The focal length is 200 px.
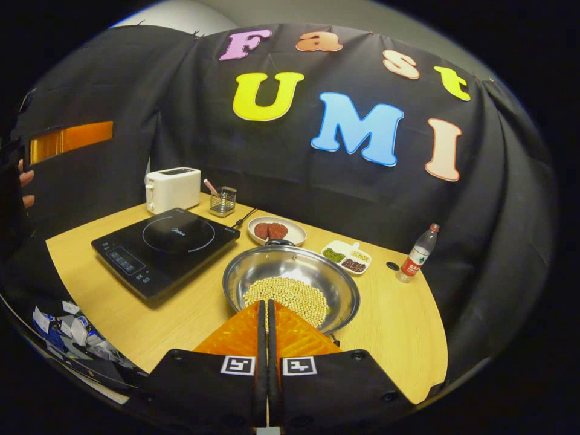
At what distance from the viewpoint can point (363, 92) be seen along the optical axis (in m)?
0.63

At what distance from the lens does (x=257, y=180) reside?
0.88 m

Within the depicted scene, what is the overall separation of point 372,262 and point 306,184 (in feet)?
1.48

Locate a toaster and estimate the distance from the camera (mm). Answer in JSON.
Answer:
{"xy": [173, 188], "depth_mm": 576}

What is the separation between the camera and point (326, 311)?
35.8 centimetres

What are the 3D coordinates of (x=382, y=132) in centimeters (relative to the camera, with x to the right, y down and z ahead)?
(39.2, -39.8, 67.1)

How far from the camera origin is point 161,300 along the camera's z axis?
0.912 feet

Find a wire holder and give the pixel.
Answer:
(223, 202)

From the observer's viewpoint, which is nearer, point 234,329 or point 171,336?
point 234,329

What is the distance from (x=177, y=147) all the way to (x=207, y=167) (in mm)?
241

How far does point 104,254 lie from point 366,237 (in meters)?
0.91

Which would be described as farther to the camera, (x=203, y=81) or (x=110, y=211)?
(x=110, y=211)

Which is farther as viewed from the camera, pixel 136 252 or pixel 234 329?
pixel 136 252

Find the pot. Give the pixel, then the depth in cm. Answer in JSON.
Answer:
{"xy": [302, 269], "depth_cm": 46.1}

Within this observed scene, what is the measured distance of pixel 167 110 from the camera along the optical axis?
815 millimetres

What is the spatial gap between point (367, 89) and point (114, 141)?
1507 mm

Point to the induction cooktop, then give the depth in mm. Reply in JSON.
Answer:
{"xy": [167, 244], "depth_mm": 378}

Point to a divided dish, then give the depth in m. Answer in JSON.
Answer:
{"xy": [346, 256], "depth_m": 0.616}

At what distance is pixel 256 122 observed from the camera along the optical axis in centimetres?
78.8

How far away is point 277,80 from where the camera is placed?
0.69 m

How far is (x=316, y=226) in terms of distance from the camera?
868mm

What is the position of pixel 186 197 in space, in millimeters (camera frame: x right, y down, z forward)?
(-395, -92, 671)

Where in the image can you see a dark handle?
(278, 242)
